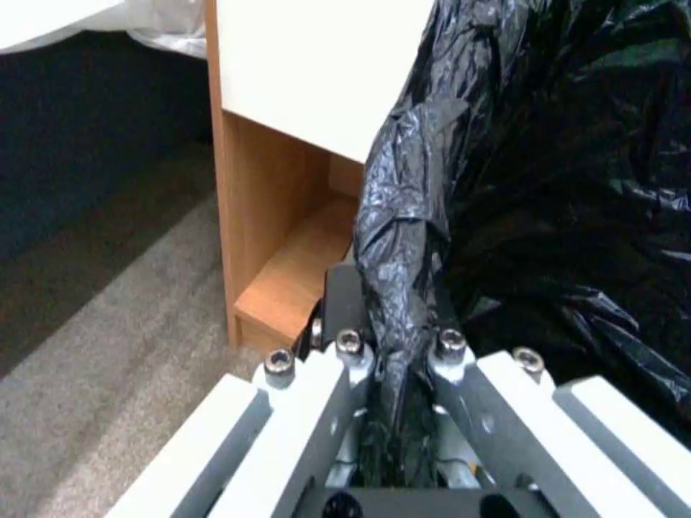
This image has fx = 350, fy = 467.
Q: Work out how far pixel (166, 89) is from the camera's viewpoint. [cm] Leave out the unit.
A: 42.9
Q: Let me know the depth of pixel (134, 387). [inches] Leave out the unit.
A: 18.8
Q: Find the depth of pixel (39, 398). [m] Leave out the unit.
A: 0.453
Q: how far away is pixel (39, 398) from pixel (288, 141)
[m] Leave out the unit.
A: 0.415
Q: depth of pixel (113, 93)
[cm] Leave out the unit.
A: 37.1
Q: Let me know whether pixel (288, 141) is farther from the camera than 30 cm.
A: Yep
